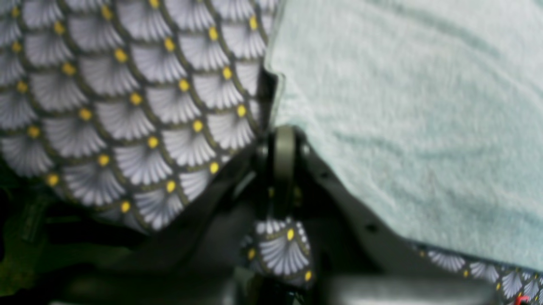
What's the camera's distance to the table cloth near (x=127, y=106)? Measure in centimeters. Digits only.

13.5

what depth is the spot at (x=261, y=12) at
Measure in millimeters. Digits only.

156

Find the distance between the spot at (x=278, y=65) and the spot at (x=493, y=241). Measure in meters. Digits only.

0.213

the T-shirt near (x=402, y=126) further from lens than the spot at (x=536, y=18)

No

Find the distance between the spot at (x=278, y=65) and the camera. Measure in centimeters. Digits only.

15.4

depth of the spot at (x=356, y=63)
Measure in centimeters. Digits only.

16.4

